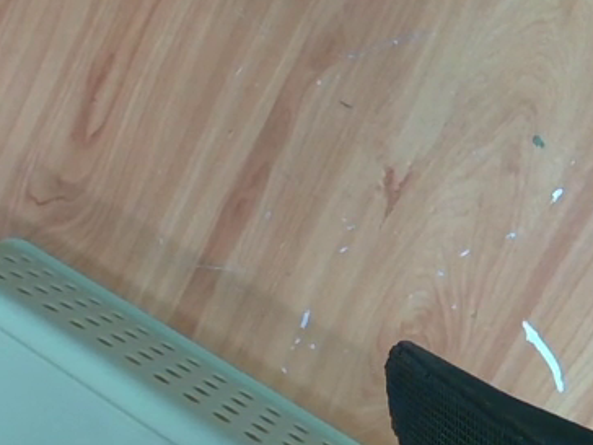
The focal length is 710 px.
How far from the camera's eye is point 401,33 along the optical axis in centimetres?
35.3

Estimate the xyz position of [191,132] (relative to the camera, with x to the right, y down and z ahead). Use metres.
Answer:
(-0.055, -0.046, 0.361)

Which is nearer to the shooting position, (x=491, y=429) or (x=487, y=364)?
(x=491, y=429)

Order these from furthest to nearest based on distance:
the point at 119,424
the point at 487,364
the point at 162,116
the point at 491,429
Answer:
the point at 162,116 → the point at 487,364 → the point at 119,424 → the point at 491,429

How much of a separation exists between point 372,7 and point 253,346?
6.86 inches

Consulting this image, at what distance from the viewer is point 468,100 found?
34.6cm

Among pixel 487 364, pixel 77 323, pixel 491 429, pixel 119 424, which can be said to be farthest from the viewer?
pixel 487 364

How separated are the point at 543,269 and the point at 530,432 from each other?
0.821ft

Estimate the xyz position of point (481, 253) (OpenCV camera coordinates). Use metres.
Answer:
(0.082, 0.015, 0.339)

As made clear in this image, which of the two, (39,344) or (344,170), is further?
(344,170)

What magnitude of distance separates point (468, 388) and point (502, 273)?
0.752 ft

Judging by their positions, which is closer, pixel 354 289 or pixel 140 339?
pixel 140 339

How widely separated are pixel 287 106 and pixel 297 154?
0.96 inches

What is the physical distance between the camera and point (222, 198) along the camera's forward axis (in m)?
0.356

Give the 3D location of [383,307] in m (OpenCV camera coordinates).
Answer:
(0.040, 0.040, 0.342)

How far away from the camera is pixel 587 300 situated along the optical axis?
0.332 m

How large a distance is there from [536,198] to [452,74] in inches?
2.71

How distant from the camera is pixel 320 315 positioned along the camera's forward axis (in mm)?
345

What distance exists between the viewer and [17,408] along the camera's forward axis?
27.2cm

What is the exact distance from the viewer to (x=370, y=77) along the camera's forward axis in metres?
0.353

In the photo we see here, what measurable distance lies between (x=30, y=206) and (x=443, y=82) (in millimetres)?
220

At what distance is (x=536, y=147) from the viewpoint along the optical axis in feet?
1.118

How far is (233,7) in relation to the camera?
364mm
